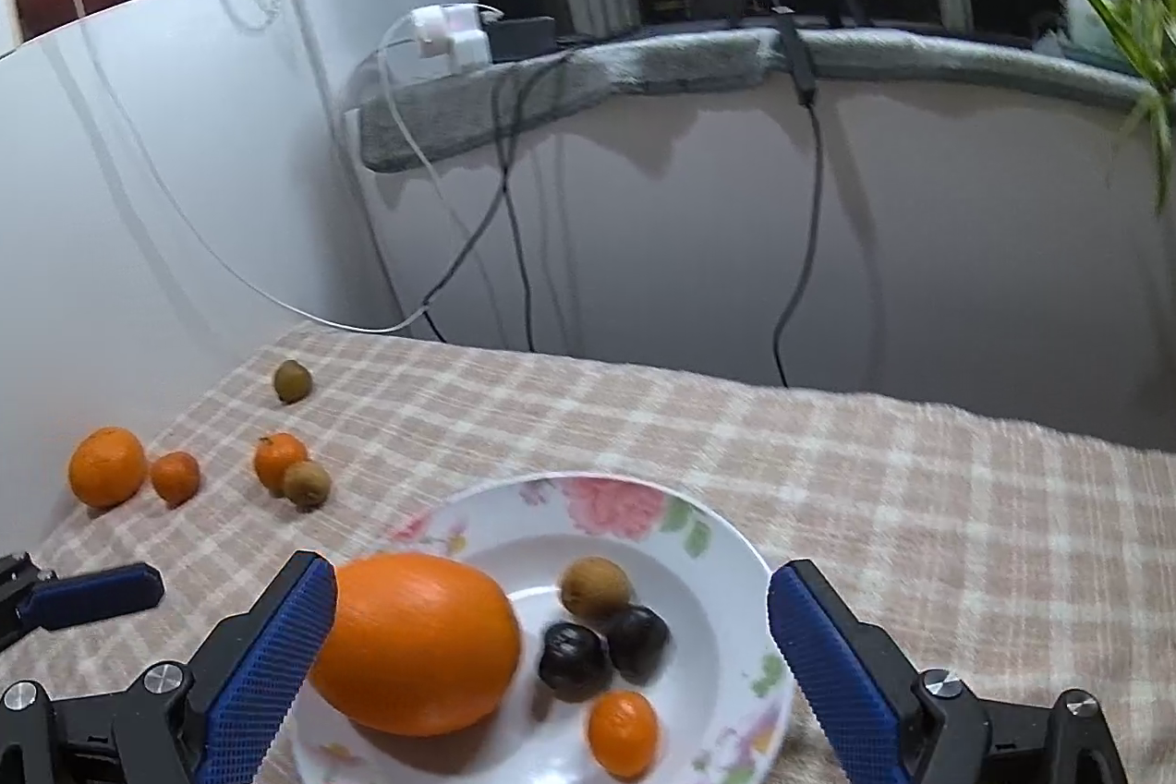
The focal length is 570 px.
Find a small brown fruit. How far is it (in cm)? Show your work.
Position in the image: (596, 586)
Opposite edges: (560, 591), (631, 585)
Span in pixels = √((631 − 560)² + (591 − 585)²) = 71 px
Real span ≈ 2.7 cm
Depth = focal length × real span / span in pixels = 570 × 2.7 / 71 = 21.7 cm
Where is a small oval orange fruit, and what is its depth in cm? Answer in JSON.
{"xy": [622, 734], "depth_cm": 15.3}
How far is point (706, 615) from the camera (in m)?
0.189
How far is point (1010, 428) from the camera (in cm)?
23.7
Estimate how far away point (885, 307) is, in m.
0.381
